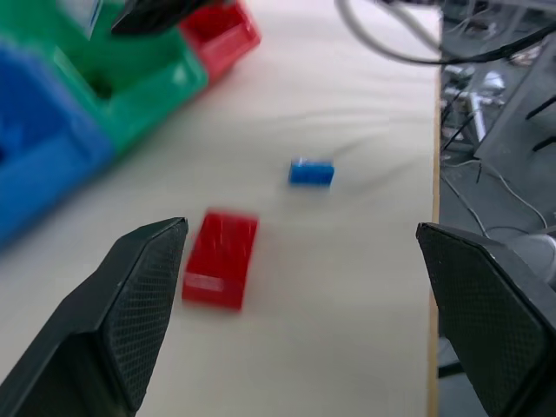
point [135, 351] distance from lens:
6.6 cm
point [329, 155] distance from lens:
28.0 cm
the red block at [221, 258] distance from lens:
18.1 cm
